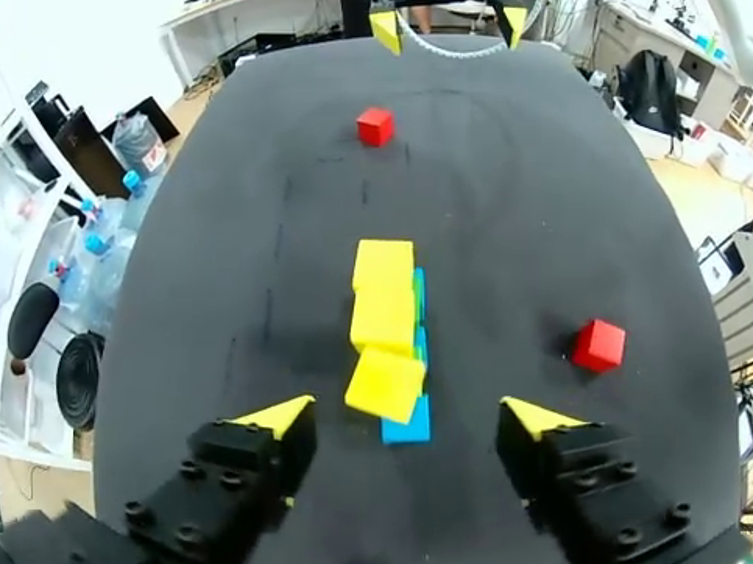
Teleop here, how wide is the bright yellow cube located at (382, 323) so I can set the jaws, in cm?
Width-wise, the bright yellow cube located at (382, 323) comes in at 3.2 cm.

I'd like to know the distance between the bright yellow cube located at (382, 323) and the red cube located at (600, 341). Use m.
A straight line from the bright yellow cube located at (382, 323) to the red cube located at (600, 341) would be 0.168 m long.

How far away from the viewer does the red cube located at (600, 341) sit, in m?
In this image, the depth of the red cube located at (600, 341) is roughly 0.214 m.

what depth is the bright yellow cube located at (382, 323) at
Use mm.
In this image, the depth of the bright yellow cube located at (382, 323) is roughly 164 mm.

